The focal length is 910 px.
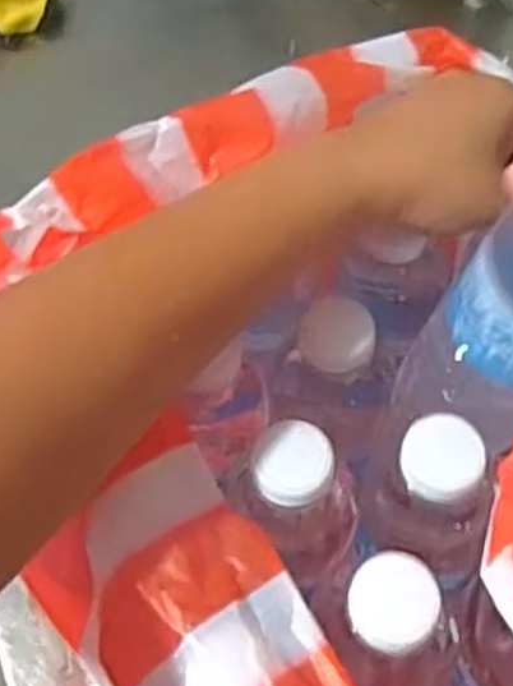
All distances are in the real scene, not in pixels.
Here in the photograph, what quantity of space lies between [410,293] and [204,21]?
46.7 cm

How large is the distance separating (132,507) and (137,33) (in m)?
0.554

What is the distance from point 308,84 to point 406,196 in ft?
0.220

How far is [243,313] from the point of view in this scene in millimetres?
323

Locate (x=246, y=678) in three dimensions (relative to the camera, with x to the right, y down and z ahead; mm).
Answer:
(-3, 105, 303)

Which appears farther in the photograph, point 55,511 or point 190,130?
point 190,130

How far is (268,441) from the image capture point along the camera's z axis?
1.150 feet

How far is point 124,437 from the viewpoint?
311mm

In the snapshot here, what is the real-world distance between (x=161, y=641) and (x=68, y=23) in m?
0.602

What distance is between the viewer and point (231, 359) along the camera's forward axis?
0.374 m

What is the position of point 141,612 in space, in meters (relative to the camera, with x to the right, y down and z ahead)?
(-0.039, 0.089, 0.318)

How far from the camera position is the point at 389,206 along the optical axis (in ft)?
1.111

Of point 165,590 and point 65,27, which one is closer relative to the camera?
point 165,590

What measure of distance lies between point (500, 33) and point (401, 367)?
0.462 metres

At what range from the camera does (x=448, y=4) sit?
2.549 feet

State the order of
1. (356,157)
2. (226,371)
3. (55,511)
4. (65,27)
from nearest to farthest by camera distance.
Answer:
(55,511), (356,157), (226,371), (65,27)

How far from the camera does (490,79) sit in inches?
14.74

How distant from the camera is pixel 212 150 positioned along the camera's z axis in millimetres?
356

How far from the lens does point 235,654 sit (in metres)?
0.307

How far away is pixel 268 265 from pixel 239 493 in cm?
10.4

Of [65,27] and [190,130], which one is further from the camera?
[65,27]

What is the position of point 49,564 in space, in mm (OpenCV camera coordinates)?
(-87, 92, 397)

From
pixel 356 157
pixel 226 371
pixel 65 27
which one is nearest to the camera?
pixel 356 157
